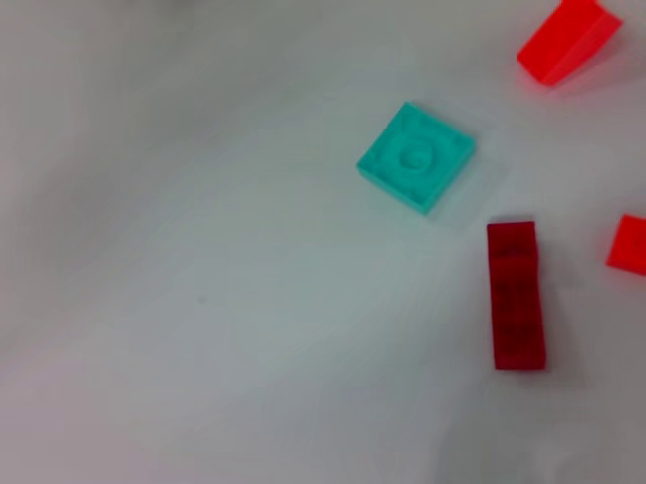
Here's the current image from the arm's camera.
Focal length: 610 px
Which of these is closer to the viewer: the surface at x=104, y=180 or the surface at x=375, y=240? Between the surface at x=104, y=180 and the surface at x=375, y=240, the one closer to the camera is the surface at x=375, y=240.
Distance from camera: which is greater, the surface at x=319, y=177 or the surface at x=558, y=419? Of the surface at x=319, y=177 and the surface at x=558, y=419, the camera is farther from the surface at x=319, y=177.
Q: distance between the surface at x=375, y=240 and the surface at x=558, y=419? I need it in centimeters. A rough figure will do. From the surface at x=375, y=240 to the surface at x=558, y=419 it is 9 cm.
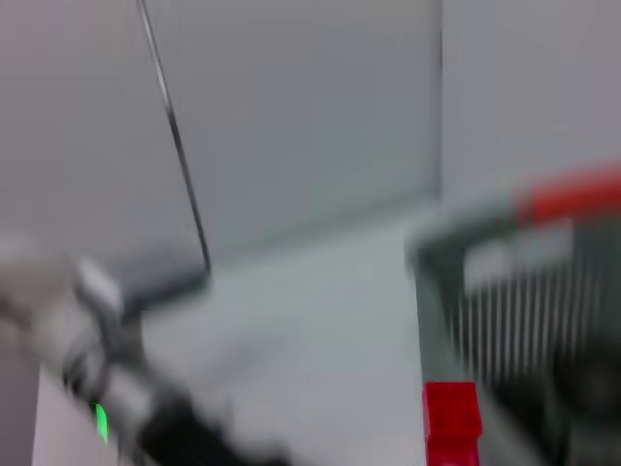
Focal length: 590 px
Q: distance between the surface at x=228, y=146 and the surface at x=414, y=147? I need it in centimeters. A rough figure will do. From the surface at x=228, y=146 to the surface at x=414, y=147 it is 27 cm.
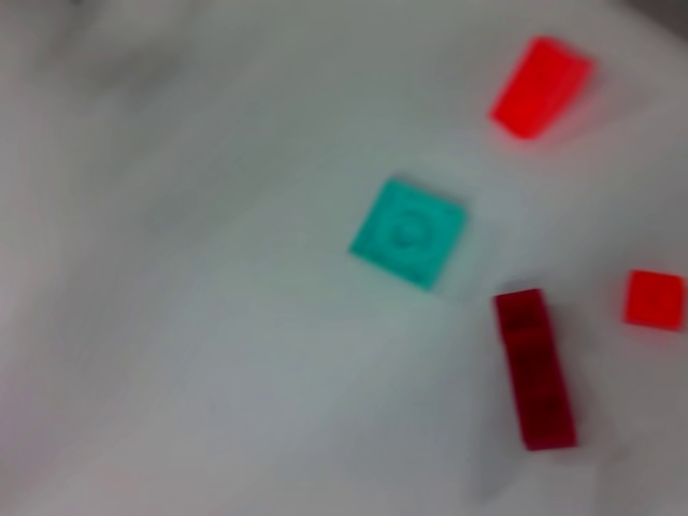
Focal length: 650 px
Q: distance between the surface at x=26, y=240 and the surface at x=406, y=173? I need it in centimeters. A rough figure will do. From the surface at x=26, y=240 to the surface at x=406, y=173 it is 18 cm.
